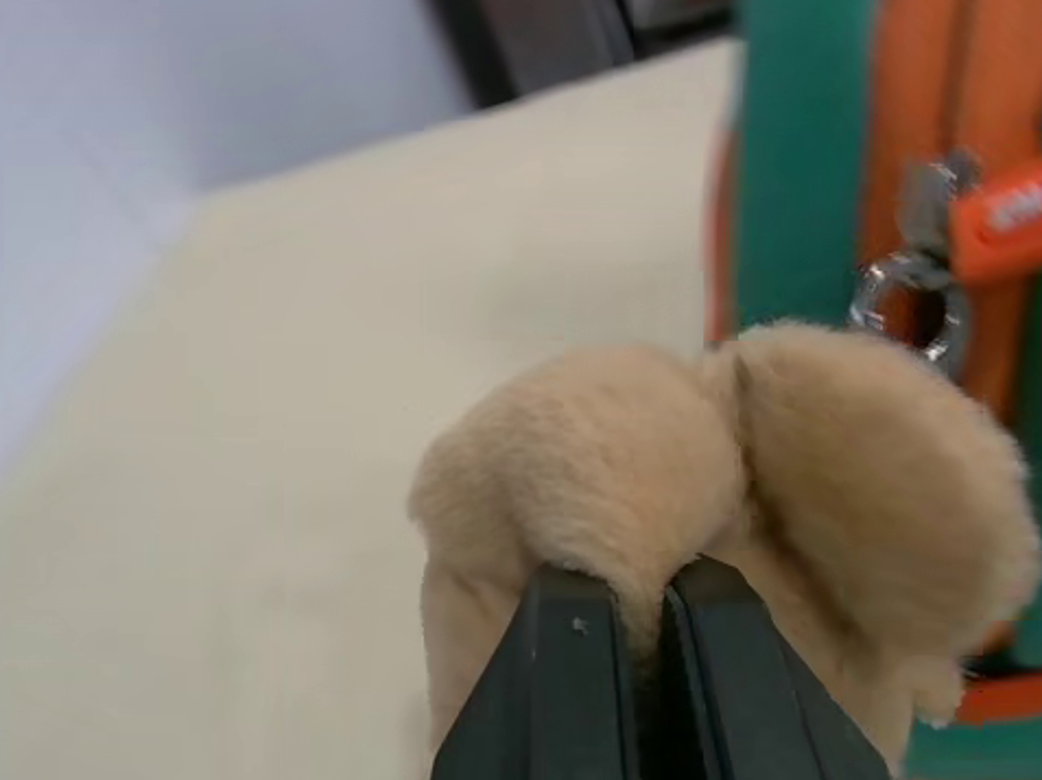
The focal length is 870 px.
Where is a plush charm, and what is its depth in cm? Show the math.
Location: (804, 455)
Edges: (419, 526), (1041, 553)
Apparent span = sqrt((1041 - 419)^2 + (553 - 526)^2) = 623 px
Physical span: about 7.3 cm
Distance = focal length * physical span / apparent span = 870 * 7.3 / 623 = 10.2 cm
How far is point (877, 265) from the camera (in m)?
0.120
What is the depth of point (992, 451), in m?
0.092
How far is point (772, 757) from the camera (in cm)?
6.5
